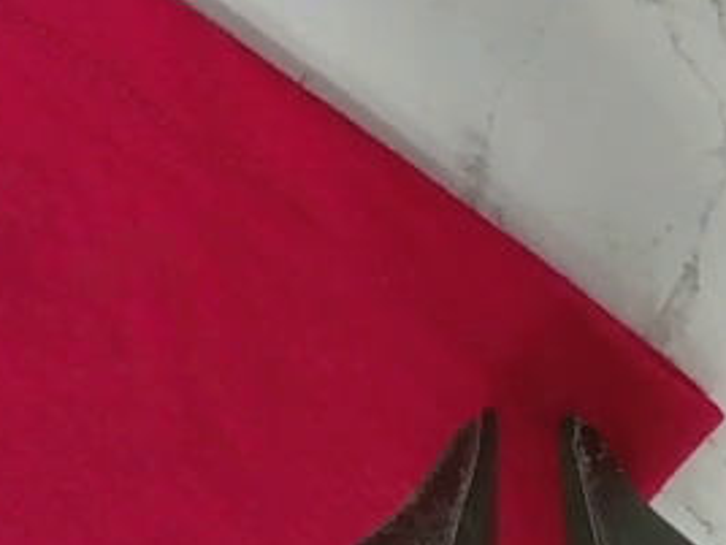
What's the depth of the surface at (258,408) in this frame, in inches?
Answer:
6.6
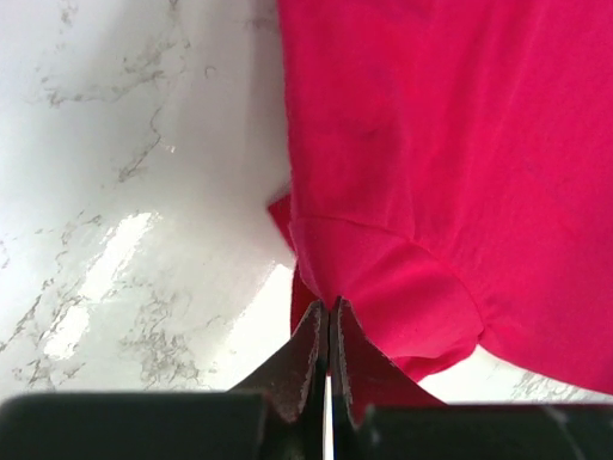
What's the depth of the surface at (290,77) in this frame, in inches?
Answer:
7.4
